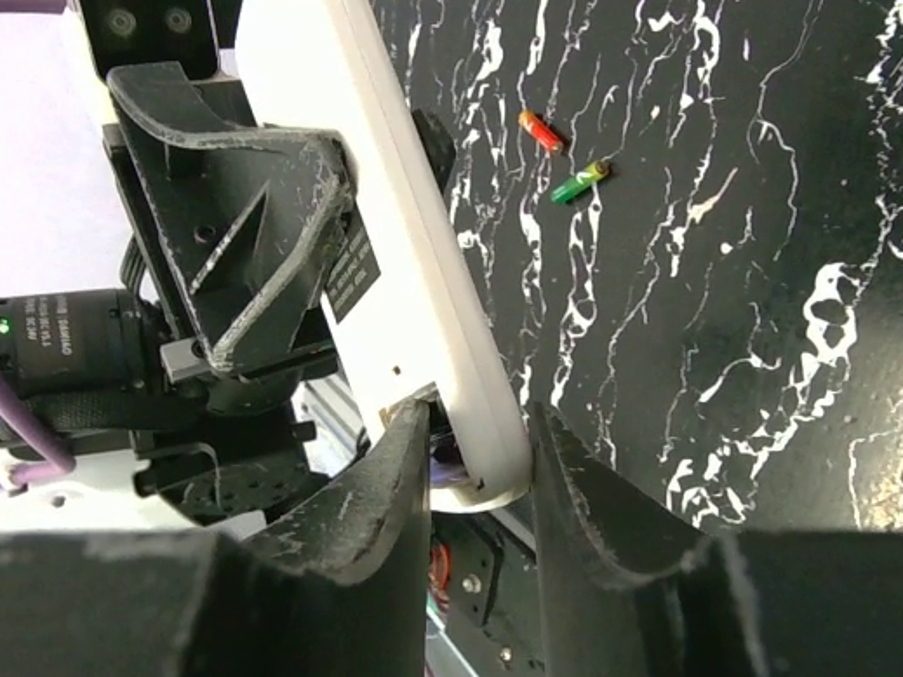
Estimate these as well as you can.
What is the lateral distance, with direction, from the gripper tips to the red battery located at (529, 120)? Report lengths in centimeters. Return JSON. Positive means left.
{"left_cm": -2.5}

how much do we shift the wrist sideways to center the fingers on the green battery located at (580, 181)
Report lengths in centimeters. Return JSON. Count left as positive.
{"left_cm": -5.3}

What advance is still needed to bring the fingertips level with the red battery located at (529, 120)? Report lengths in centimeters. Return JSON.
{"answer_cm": 31.4}

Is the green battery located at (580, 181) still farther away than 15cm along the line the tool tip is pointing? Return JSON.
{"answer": true}

